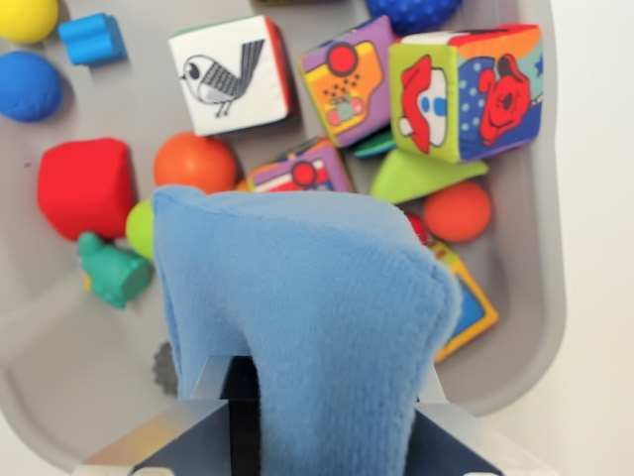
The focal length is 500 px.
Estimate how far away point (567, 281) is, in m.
0.536
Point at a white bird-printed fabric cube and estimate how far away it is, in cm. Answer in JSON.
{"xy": [230, 63], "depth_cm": 39.9}
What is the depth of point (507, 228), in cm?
46.0
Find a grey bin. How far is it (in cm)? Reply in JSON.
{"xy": [77, 387], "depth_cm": 50.3}
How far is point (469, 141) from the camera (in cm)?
34.3
